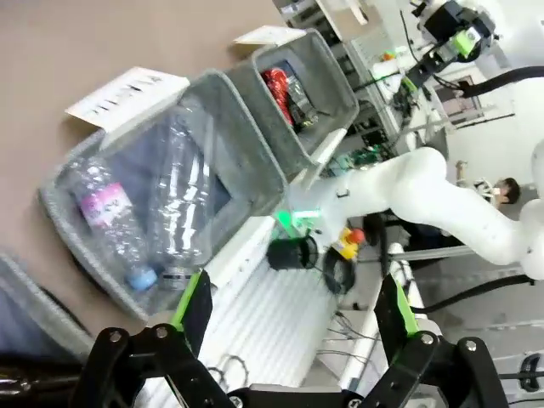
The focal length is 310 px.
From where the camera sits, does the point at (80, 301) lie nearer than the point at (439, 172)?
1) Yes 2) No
1
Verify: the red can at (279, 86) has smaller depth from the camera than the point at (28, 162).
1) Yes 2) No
2
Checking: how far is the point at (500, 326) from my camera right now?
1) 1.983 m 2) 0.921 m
1
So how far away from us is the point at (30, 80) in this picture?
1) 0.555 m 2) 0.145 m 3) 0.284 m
3
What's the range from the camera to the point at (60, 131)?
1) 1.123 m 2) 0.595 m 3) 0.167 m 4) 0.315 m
4
